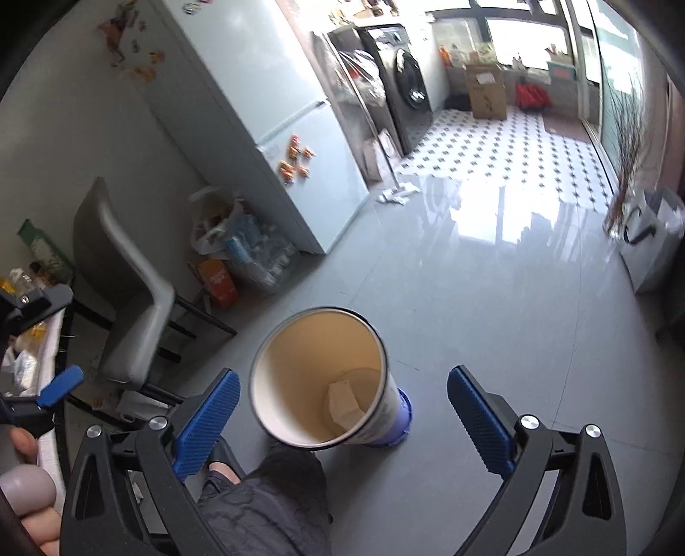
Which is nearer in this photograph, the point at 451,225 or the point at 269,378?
the point at 269,378

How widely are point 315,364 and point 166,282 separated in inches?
24.86

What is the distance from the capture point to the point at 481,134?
1374 mm

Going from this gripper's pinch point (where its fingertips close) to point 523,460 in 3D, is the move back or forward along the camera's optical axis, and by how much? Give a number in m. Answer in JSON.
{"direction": "back", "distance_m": 0.081}

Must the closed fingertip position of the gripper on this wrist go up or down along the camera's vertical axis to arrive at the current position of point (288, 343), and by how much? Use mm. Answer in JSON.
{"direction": "down", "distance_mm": 59}

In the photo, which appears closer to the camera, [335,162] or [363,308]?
[363,308]

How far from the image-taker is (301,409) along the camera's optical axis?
512 mm

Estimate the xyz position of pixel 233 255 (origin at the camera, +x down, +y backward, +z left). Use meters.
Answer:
(-0.157, -1.004, 0.446)

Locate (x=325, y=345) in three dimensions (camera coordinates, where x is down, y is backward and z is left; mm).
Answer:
(106, -534, 35)

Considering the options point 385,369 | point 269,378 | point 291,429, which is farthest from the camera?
point 269,378

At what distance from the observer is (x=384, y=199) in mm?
1264

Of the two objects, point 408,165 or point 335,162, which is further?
point 408,165

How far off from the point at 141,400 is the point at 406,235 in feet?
4.810

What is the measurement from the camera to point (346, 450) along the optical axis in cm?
67.4

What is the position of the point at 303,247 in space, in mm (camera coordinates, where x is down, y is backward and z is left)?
(-210, -1181, 178)

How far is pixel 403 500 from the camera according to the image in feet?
1.746

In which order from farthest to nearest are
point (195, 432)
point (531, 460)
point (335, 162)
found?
point (335, 162) → point (195, 432) → point (531, 460)

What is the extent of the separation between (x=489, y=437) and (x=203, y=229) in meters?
1.217

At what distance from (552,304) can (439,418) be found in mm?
529

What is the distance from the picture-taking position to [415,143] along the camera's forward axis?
4.839 ft

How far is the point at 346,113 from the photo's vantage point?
1.063 m

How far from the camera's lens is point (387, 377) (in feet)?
1.143

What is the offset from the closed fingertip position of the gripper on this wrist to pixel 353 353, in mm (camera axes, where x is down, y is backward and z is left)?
(94, -429, -23)

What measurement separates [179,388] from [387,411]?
1.118 meters

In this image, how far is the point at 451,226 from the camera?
101.3 centimetres

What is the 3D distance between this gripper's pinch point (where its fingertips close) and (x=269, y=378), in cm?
37.9

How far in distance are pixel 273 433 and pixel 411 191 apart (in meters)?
1.222
